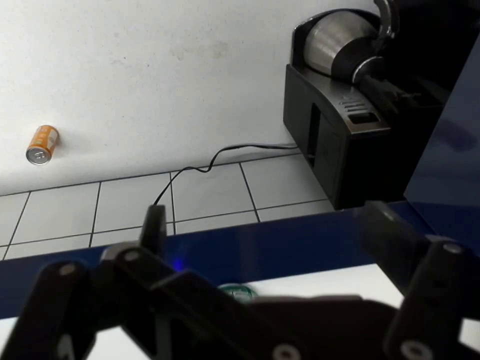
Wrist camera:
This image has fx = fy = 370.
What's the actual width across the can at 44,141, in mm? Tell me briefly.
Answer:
From the image, the width of the can at 44,141 is estimated at 53 millimetres.
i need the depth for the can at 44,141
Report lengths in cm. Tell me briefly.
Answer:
The distance from the camera to the can at 44,141 is 85.4 centimetres.
